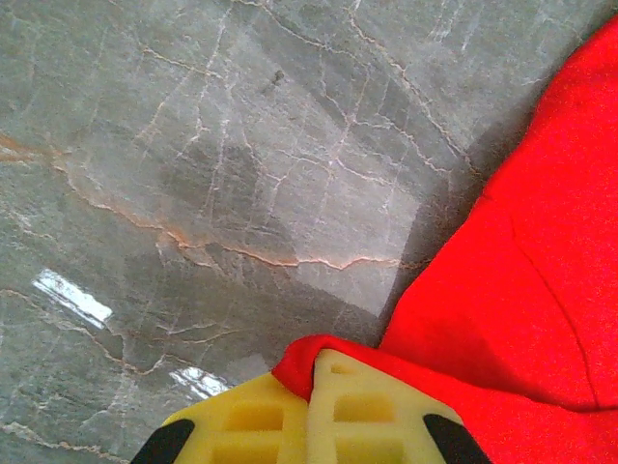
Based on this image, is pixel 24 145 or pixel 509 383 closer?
pixel 24 145

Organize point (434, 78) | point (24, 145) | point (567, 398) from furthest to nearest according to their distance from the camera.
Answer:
point (567, 398)
point (434, 78)
point (24, 145)

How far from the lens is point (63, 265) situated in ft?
0.35

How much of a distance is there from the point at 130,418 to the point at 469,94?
0.505ft

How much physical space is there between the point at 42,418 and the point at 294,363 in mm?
84

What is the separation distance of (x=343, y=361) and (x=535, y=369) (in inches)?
3.87

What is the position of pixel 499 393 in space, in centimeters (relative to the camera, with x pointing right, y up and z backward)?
(7.1, -5.9, -13.7)

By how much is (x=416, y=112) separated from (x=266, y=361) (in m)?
0.10

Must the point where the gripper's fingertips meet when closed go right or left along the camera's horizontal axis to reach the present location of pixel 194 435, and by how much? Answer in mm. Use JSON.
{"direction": "left", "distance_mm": 19}

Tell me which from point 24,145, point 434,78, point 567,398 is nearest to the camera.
point 24,145

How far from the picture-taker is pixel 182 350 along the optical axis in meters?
0.12

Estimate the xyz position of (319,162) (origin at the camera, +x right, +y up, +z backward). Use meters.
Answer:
(0.005, 0.022, -0.121)

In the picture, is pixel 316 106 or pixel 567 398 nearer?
pixel 316 106

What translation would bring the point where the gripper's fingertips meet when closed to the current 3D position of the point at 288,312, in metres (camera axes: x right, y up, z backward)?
(-0.006, 0.009, -0.031)

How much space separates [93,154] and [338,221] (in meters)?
0.07

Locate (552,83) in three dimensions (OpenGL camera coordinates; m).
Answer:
(0.090, 0.054, -0.136)

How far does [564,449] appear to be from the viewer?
0.489 feet

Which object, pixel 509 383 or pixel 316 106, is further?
pixel 509 383

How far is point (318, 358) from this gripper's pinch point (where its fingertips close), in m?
0.007

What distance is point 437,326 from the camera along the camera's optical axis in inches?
5.15

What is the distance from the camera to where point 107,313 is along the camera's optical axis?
0.368 ft

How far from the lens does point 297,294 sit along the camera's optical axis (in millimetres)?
125

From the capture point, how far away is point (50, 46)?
0.330 ft

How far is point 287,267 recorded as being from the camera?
4.84 inches

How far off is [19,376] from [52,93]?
8.1 cm

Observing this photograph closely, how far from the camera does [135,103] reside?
107 millimetres

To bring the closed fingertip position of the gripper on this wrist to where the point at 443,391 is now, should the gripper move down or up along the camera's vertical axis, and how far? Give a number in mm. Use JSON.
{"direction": "down", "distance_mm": 20}
